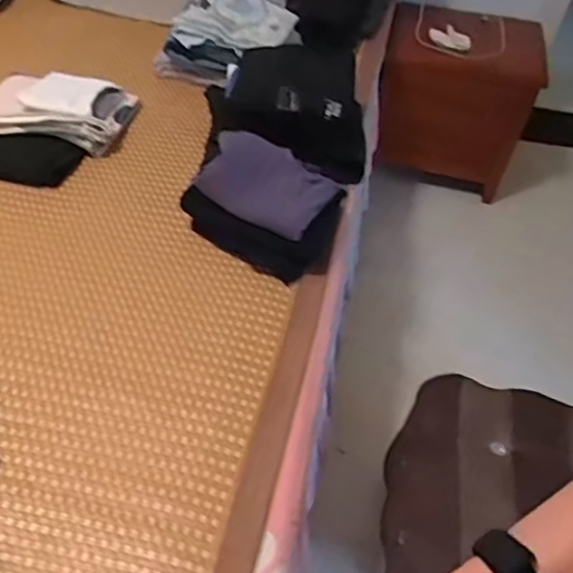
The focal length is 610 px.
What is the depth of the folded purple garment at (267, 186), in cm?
103.2
